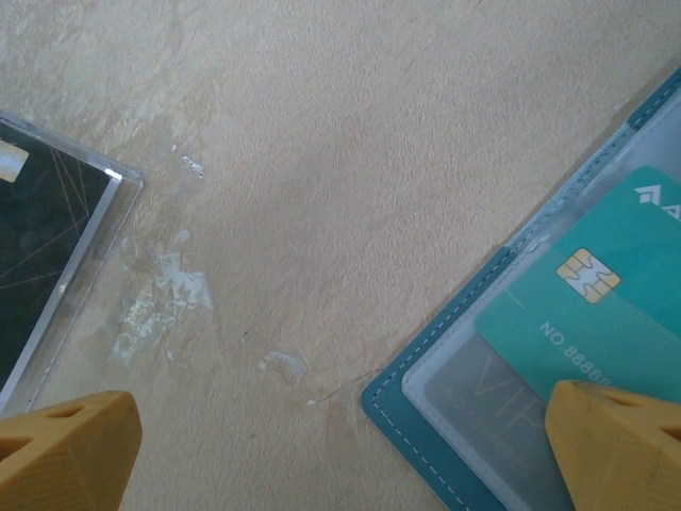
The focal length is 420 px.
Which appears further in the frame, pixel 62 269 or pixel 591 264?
pixel 62 269

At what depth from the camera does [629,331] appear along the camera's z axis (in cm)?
9.1

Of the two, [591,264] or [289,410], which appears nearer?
[591,264]

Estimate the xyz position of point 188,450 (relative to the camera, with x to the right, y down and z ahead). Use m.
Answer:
(-0.045, 0.061, 0.127)

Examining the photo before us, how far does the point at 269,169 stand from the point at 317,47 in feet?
0.152

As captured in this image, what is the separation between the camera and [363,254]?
123mm

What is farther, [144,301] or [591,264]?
[144,301]

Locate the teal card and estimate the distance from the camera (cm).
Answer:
[617, 298], 9.3 cm

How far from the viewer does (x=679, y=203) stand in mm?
92

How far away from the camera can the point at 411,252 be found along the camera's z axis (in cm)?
11.9

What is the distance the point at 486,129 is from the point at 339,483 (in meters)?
0.108

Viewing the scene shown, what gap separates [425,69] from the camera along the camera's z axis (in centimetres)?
13.0

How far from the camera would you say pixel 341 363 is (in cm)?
11.9

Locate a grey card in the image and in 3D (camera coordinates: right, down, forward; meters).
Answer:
(490, 389), at (0.037, 0.033, 0.100)

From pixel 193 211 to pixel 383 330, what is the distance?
0.078 meters

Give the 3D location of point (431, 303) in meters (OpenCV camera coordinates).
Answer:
(0.026, 0.014, 0.115)

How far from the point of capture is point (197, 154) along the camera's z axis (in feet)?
0.487

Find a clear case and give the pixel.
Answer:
[53, 256]

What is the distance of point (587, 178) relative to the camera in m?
0.105

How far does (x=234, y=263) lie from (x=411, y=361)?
0.210ft
